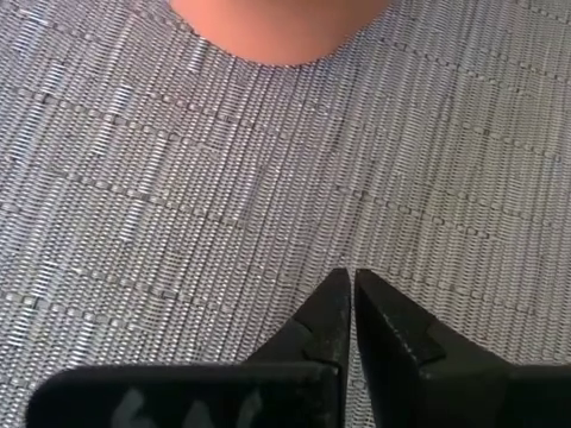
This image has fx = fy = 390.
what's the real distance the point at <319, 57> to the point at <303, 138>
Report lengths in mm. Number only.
25
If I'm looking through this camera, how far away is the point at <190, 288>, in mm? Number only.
109
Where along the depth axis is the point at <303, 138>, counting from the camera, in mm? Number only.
119
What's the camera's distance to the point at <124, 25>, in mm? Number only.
119
